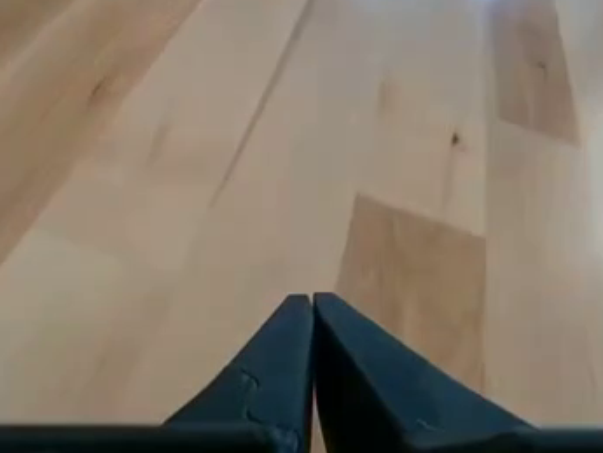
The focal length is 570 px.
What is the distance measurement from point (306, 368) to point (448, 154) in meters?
0.17

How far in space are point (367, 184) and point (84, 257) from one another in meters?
0.10

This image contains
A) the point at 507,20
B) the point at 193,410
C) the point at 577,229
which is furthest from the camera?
the point at 507,20

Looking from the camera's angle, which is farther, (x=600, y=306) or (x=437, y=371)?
(x=600, y=306)

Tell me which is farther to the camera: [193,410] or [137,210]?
[137,210]

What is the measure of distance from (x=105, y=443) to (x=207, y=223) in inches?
5.47

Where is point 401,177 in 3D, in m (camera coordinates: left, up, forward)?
(-0.036, 0.018, 0.208)

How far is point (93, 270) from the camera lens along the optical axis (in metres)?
0.15

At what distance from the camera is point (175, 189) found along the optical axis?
0.18 m

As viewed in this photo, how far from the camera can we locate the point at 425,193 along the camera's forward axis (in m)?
0.21

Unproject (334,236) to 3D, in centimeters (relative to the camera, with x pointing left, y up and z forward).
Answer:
(-1.0, -0.3, 18.1)

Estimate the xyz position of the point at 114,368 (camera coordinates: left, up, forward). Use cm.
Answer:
(4.6, -3.5, 13.5)

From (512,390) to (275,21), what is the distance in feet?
0.60

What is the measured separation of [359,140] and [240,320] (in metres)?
0.09

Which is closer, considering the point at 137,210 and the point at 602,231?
the point at 137,210

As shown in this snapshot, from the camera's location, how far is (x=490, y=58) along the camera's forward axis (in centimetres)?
28.2

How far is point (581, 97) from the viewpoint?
0.28 metres

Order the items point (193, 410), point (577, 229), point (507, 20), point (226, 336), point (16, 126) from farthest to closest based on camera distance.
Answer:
point (507, 20), point (577, 229), point (16, 126), point (226, 336), point (193, 410)

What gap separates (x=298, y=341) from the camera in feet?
0.27

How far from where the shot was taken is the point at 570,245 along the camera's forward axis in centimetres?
20.7

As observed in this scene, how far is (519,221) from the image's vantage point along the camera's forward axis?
0.685ft

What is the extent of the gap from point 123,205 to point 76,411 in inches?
2.50

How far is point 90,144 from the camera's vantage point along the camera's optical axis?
0.18m
